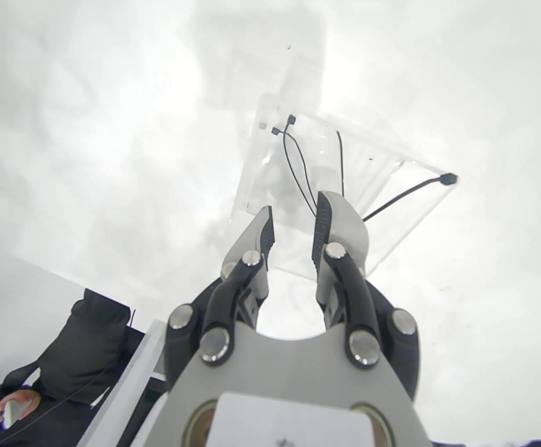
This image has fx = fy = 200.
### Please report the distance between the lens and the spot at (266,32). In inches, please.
3.7 inches

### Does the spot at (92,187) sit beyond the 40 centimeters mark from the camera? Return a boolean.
False

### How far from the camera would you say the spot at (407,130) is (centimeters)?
10.5 centimeters

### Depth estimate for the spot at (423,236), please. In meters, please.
0.144 meters

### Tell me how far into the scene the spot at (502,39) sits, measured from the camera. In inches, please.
2.9 inches

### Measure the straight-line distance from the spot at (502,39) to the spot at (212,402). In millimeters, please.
183 millimeters

